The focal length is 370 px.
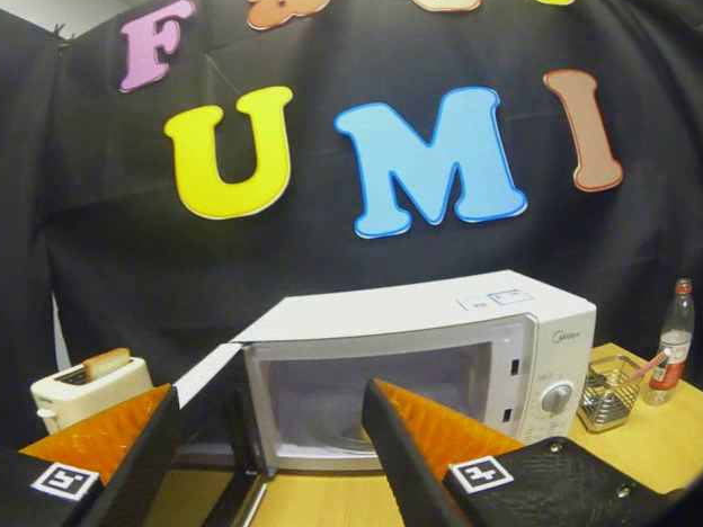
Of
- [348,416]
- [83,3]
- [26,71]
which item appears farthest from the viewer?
[83,3]

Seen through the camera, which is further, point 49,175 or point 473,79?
point 49,175

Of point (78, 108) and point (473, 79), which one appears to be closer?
point (473, 79)

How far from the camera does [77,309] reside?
2.550 ft

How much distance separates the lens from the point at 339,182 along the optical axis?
71.7 centimetres

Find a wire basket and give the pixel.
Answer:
(607, 393)

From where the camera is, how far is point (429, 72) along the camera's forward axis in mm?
665

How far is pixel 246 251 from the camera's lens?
75.1cm

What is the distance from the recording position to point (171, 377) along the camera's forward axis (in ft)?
2.575

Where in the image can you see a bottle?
[674,345]

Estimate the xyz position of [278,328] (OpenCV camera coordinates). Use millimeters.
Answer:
(-80, 85, 408)

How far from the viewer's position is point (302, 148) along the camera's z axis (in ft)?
2.359

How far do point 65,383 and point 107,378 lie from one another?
0.073 m

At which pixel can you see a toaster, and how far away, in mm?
(87, 391), 404 mm

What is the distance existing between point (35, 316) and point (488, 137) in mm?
1187

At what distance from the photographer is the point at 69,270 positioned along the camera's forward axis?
0.771m

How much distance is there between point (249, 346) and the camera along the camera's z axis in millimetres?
360

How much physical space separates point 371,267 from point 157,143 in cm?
60.1

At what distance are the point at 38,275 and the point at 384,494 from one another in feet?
3.242

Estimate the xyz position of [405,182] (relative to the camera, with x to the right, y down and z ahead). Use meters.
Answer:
(0.109, -0.176, 0.700)
